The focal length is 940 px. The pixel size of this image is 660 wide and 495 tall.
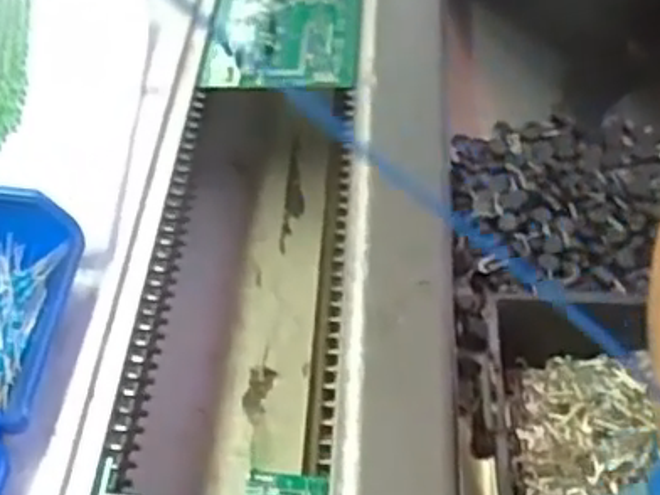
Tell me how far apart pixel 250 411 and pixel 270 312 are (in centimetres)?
7.0

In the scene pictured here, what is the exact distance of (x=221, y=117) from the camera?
712 mm

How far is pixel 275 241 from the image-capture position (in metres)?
0.62

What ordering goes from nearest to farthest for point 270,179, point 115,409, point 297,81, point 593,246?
point 115,409
point 593,246
point 297,81
point 270,179

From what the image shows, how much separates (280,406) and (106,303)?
136mm

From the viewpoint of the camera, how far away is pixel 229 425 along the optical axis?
1.762ft

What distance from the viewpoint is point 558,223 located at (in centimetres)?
53.0

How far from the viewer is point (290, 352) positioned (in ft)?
1.84

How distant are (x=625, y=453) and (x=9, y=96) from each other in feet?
1.25

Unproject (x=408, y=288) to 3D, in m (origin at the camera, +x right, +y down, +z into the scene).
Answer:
(0.035, 0.019, 0.451)

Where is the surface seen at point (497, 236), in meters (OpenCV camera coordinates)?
(0.088, -0.006, 0.526)

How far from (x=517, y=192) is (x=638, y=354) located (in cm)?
12.1

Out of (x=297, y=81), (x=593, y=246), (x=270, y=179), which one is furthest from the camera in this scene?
(x=270, y=179)

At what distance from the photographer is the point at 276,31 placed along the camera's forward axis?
0.60 metres

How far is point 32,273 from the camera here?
0.44 metres

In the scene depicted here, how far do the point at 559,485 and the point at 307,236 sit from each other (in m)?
0.25

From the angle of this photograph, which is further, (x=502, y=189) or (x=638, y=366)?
(x=502, y=189)

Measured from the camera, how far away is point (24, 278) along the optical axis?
0.43 meters

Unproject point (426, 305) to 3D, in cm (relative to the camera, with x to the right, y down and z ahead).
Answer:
(4.3, 2.6, 44.7)

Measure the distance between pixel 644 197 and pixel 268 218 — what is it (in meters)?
0.24

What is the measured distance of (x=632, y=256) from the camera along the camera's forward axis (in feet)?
1.68

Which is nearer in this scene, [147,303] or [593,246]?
[147,303]

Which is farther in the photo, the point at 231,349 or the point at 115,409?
the point at 231,349
